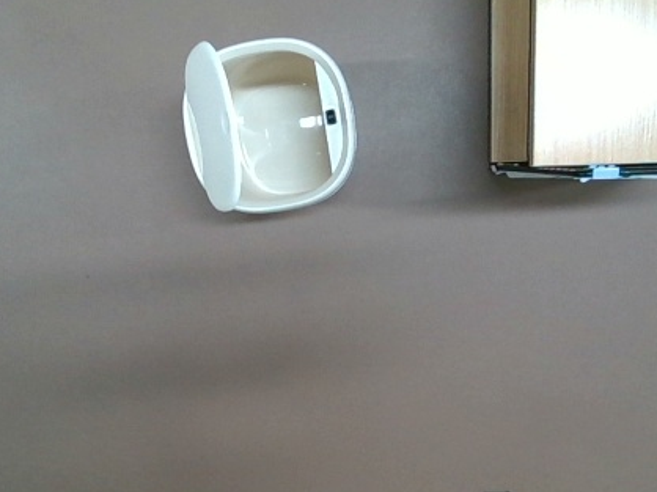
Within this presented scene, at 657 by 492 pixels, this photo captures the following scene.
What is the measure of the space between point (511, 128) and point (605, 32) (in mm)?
161

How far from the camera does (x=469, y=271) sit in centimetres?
62.1

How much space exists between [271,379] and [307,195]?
9.81 inches

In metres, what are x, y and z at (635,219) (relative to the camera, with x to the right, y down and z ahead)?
(0.312, -0.027, 0.604)

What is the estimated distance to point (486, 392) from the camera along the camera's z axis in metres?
0.635

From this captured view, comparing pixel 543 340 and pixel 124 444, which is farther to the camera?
pixel 124 444

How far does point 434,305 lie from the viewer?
627mm

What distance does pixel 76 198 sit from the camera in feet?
2.082

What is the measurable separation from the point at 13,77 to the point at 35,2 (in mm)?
76

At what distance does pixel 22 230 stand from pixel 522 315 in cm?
53.0

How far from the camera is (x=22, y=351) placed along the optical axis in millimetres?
659

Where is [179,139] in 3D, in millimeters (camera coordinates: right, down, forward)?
(-149, -107, 620)

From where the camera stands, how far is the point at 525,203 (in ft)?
1.996

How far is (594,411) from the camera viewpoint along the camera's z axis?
2.071 ft

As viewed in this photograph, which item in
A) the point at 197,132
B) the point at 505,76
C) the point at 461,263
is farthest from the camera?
the point at 461,263

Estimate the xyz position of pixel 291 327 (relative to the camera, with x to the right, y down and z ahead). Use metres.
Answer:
(-0.039, 0.087, 0.639)

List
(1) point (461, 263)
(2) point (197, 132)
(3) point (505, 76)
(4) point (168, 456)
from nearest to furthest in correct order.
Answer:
(2) point (197, 132), (3) point (505, 76), (1) point (461, 263), (4) point (168, 456)

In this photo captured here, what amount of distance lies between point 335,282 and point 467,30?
10.98 inches

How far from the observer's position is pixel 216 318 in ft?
2.107

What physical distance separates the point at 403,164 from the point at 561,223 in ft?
0.566

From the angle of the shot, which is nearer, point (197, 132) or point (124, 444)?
point (197, 132)

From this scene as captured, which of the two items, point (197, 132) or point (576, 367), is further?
point (576, 367)

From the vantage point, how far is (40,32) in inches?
24.23
